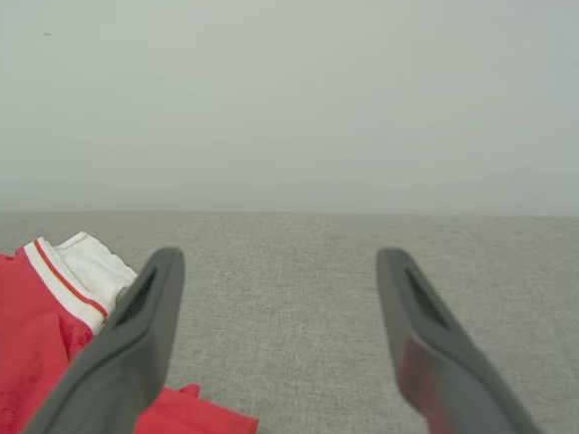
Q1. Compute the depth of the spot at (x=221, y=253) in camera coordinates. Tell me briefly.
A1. The distance between the lens and the spot at (x=221, y=253) is 39.7 cm.

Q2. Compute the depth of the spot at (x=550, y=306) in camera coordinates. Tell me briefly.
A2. The distance between the lens and the spot at (x=550, y=306) is 31.9 cm.

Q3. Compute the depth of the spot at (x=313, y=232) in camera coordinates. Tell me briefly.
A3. The distance between the lens and the spot at (x=313, y=232) is 42.6 cm.

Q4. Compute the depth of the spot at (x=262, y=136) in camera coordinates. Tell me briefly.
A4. The distance between the lens and the spot at (x=262, y=136) is 59.7 cm.

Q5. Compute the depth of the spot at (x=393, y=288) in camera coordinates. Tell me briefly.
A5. The distance between the lens and the spot at (x=393, y=288) is 9.2 cm.

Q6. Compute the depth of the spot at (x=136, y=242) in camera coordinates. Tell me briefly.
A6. The distance between the lens and the spot at (x=136, y=242) is 42.4 cm.

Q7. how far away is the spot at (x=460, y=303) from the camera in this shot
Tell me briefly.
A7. The range from the camera to the spot at (x=460, y=303) is 32.5 cm.

